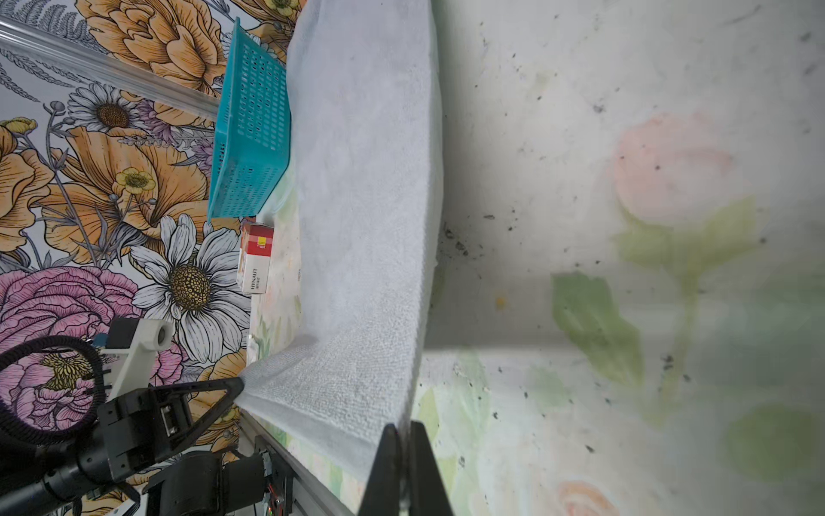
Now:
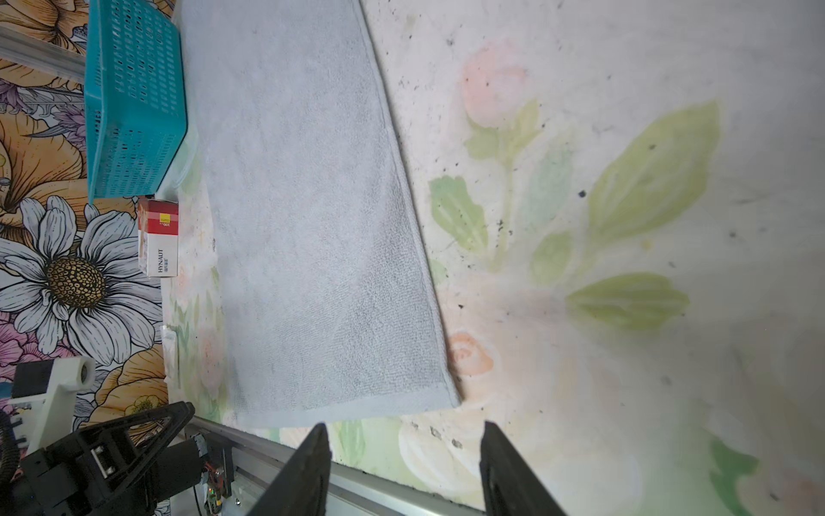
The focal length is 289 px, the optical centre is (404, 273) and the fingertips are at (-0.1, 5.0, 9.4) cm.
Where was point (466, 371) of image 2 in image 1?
out of view
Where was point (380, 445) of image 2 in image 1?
out of view
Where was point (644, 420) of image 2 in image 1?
out of view
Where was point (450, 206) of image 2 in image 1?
[582, 313]
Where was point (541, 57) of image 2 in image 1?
[763, 141]
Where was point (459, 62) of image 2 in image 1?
[612, 135]
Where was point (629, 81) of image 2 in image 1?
out of view
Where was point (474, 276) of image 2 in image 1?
[615, 417]
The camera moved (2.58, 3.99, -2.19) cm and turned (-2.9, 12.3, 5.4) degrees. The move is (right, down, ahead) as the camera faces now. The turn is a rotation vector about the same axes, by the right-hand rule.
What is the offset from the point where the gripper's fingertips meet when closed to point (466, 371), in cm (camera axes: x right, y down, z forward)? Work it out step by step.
Match in image 1: out of view, so can't triangulate
Depth ≈ 16.4 cm
Right of the camera ≈ 3.5 cm
Down from the camera ≈ 5.2 cm
Offset = (right, down, depth) − fingertips = (3.5, 5.2, 16.4) − (-0.1, 5.0, 9.4) = (3.6, 0.2, 7.0) cm
Would closing now pinch that exact spot? no
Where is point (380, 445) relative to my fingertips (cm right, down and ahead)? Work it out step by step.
Match in image 1: out of view, so can't triangulate
Depth ≈ 21.1 cm
Right of the camera ≈ -1.8 cm
Down from the camera ≈ 11.7 cm
Offset = (right, down, depth) − fingertips = (-1.8, 11.7, 21.1) − (-0.1, 5.0, 9.4) = (-1.7, 6.7, 11.7) cm
Would closing now pinch that exact spot? no
